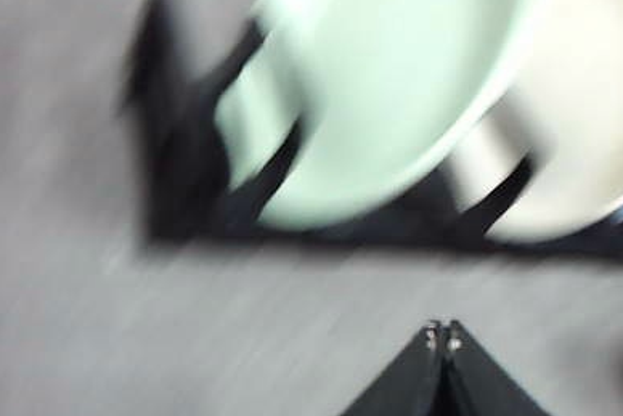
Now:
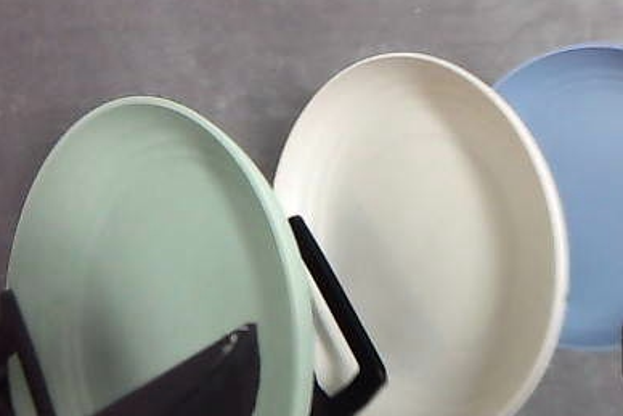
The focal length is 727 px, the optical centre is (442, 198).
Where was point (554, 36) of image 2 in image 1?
out of view
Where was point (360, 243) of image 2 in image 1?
[522, 73]
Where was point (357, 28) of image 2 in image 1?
hidden
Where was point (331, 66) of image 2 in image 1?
hidden
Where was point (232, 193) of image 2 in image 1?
out of view
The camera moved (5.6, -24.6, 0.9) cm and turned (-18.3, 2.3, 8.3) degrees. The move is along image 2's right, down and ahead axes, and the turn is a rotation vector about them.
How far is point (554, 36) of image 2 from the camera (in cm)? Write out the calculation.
In image 1: out of view, so can't triangulate
Depth ≈ 75.4 cm
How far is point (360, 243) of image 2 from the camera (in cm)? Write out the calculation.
In image 1: (522, 73)
Lens distortion: small
Without the rotation = (522, 73) rotated by (18.3, -2.3, -8.3) degrees = (461, -198)
Shift in y = -198 - 243 = -441 px
Pixels from centre = -198 - 198 = -396 px
Depth = (focal length × move down - pixels from centre × move ahead) / shift = (727 × (-24.6) - (-396) × 0.9) / (-441) = (-17884.2 - (-356.4)) / (-441) = -17527.8 / (-441) = 39.7 cm
